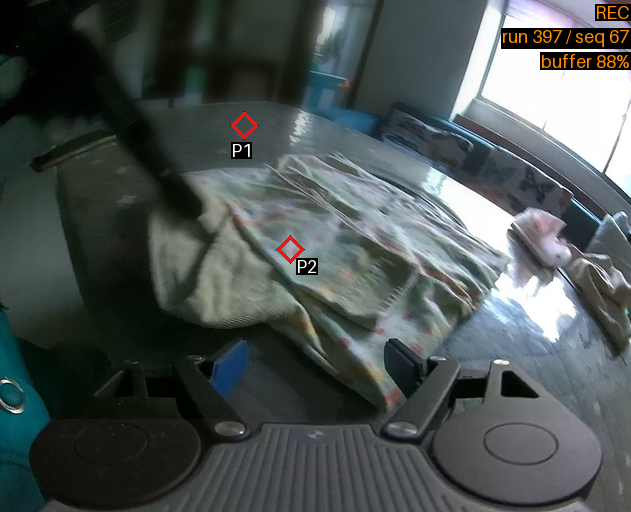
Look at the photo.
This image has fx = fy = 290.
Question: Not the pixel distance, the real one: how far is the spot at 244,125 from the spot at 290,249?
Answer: 442 mm

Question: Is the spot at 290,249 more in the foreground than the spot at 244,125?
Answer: yep

